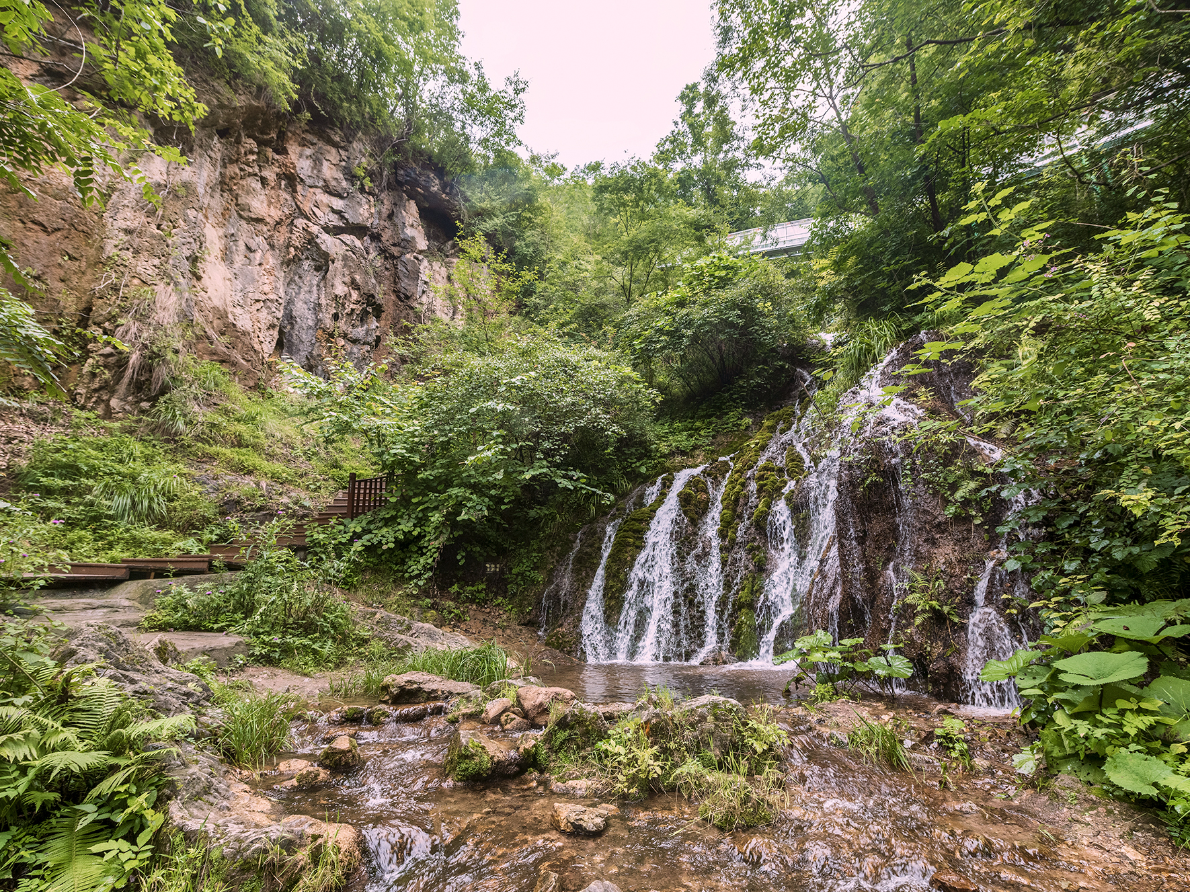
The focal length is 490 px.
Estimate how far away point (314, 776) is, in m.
3.143
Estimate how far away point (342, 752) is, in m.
3.363
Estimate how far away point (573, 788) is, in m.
3.148
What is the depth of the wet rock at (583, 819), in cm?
274.2
